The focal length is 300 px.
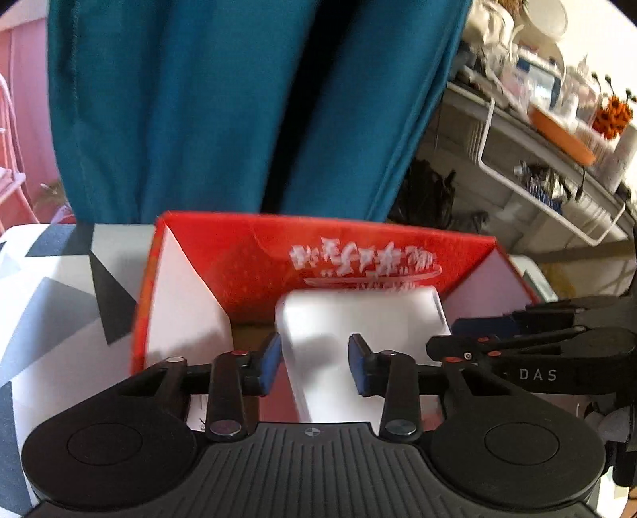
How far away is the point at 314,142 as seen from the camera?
1.035 feet

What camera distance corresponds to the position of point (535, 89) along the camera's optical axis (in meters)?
0.45

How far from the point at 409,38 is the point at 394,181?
0.25 metres

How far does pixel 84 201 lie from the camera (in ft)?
0.94

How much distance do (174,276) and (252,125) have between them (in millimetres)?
175

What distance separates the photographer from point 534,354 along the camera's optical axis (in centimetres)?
11.5

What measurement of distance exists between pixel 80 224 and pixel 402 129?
0.45 metres

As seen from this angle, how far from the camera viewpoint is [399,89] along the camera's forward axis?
0.884 feet

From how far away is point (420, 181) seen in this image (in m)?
0.78

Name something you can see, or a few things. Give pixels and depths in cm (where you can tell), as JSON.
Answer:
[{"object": "white wire basket", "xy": [537, 179]}, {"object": "open red cardboard box", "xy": [358, 247], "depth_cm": 22.7}, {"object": "flat white plastic case", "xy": [358, 319], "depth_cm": 18.2}, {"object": "teal curtain", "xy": [239, 99], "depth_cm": 23.5}]

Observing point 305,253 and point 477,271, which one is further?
point 477,271

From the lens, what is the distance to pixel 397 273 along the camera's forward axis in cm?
25.9

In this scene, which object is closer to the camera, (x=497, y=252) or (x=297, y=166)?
(x=497, y=252)

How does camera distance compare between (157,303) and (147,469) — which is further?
(157,303)

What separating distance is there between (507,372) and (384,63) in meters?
0.29

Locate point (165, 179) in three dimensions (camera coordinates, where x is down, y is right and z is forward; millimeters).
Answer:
(-100, -165, 293)

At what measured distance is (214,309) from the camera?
0.22m

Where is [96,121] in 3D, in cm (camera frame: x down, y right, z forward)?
(-14.4, -21.1, 20.6)
